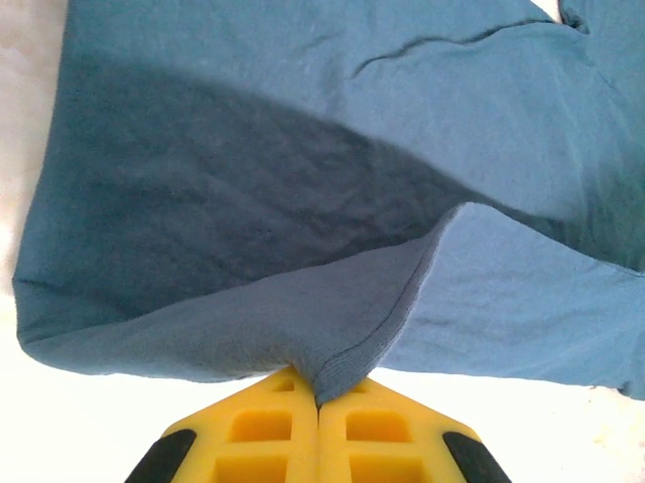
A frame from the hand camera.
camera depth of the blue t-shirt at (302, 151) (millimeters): 235
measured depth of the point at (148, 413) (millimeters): 198
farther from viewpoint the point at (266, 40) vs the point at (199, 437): point at (266, 40)
